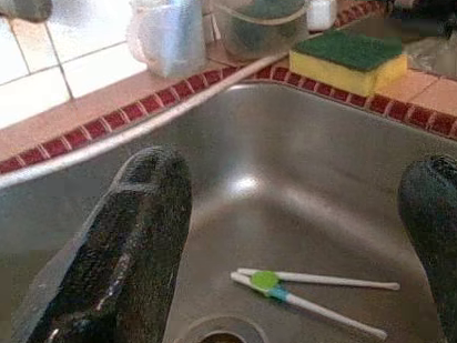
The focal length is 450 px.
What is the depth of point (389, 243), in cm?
44.3
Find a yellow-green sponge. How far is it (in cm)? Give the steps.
Position in the image: (356, 64)
Edges: (289, 54), (404, 71)
Span in pixels = sqrt((404 - 289)**2 + (71 - 54)**2) = 116 px
Actual span ~ 11.4 cm
Distance = focal length * actual span / span in pixels = 450 * 11.4 / 116 = 44.2 cm
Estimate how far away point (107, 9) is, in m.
0.46
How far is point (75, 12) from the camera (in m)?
0.44
